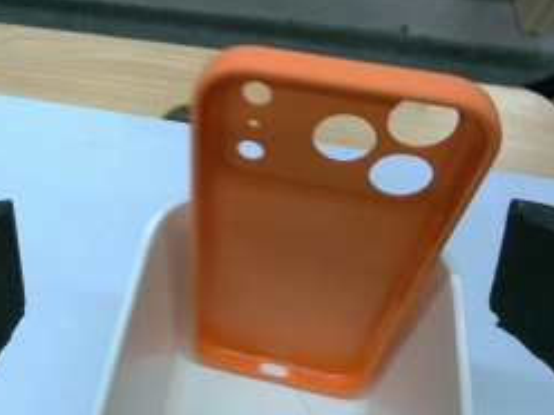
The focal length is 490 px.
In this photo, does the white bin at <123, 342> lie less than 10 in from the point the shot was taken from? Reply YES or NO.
YES
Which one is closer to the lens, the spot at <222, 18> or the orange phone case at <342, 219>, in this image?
the orange phone case at <342, 219>
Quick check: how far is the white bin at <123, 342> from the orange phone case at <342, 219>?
2.9 in
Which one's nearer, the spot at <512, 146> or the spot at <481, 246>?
the spot at <481, 246>
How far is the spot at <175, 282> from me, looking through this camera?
7.2 in
